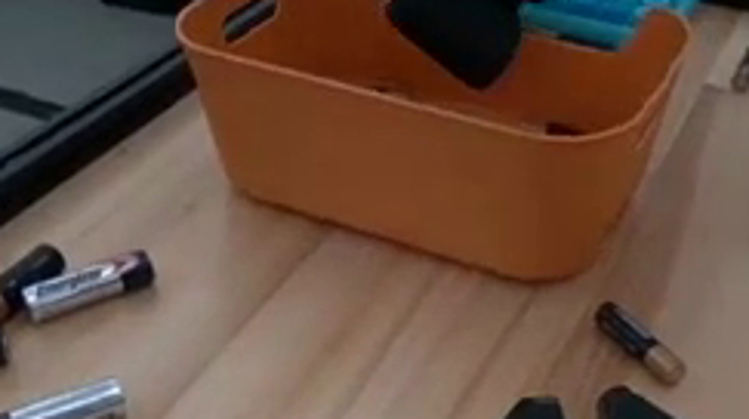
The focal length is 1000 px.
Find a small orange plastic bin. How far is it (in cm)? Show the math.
Location: (420, 158)
Endpoints: (190, 56), (644, 156)
Size in pixels = sqrt((644 - 190)^2 + (156 - 56)^2) = 465 px
Real size: about 18.7 cm
Depth = focal length * real size / size in pixels = 1000 * 18.7 / 465 = 40.2 cm
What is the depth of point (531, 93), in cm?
50.5
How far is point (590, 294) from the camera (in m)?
0.415
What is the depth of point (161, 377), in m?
0.367
